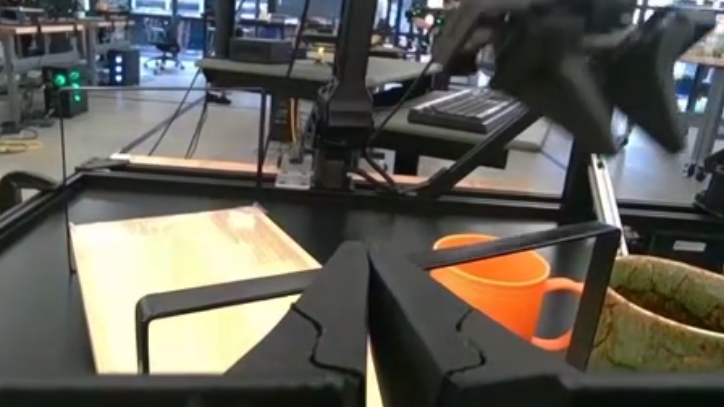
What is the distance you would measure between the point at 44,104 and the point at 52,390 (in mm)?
4823

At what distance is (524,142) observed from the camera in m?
1.037

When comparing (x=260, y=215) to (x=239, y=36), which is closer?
(x=260, y=215)

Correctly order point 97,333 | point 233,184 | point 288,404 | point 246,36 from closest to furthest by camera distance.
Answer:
1. point 288,404
2. point 97,333
3. point 233,184
4. point 246,36

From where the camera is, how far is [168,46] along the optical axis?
4.738m

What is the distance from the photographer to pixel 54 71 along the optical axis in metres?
3.958

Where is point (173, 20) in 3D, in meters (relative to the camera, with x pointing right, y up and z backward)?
(-1.752, 1.703, -4.643)

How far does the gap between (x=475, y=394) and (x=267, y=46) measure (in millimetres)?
1214

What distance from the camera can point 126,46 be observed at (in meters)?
4.538

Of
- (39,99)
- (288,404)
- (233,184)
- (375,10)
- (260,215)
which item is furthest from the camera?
(39,99)

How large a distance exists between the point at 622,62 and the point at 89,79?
193.61 inches

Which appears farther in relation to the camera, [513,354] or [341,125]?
[341,125]

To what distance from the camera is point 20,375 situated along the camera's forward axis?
0.366 metres

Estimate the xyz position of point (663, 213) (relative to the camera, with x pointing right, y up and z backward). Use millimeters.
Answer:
(468, -15, -857)

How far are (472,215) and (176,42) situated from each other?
4635 mm

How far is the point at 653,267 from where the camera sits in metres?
0.399

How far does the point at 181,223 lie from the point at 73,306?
126 millimetres

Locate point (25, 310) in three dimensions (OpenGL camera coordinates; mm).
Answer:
(-294, -94, -435)

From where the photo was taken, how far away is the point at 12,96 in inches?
139.39

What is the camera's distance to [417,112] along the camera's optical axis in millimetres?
1096

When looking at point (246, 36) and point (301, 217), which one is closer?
point (301, 217)

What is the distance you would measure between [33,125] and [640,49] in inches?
177.82

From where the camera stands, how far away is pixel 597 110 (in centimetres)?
30.2
